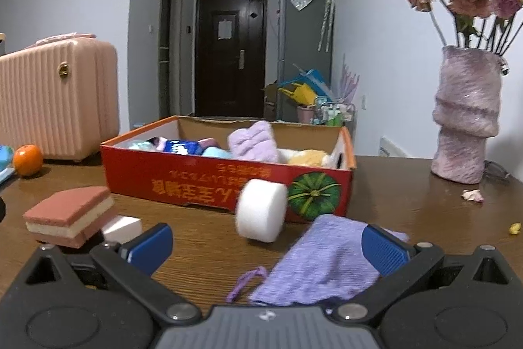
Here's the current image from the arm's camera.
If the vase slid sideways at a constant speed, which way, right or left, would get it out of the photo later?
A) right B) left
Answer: B) left
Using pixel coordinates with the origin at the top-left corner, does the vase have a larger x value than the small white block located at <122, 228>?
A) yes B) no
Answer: A) yes
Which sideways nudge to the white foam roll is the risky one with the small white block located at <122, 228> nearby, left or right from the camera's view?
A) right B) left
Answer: B) left
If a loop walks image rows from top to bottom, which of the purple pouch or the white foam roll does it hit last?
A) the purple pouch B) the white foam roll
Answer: A) the purple pouch
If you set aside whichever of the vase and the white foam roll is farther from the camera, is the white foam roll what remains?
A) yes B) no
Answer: A) yes
